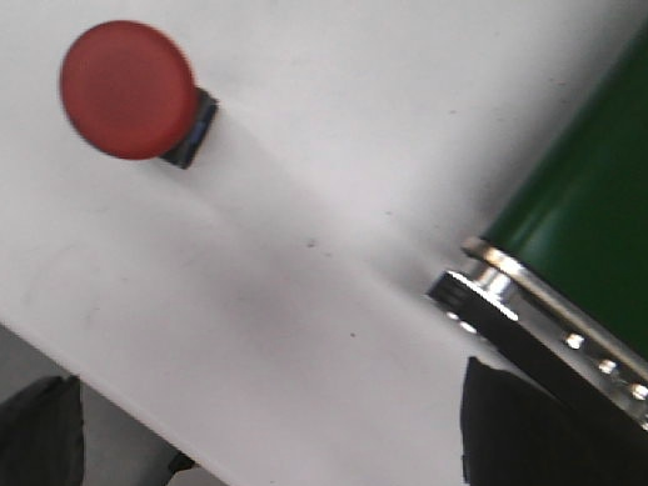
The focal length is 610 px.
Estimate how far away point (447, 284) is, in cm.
19.6
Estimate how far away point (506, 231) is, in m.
0.19
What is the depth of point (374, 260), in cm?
25.8
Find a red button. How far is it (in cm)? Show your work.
Position in the image: (126, 84)
Endpoints: (77, 39), (178, 140)
Apparent span = √((178 - 77)² + (140 - 39)²) = 143 px
True span ≈ 3.9 cm
Distance from the camera = focal length · true span / apparent span = 610 · 3.9 / 143 = 16.6 cm
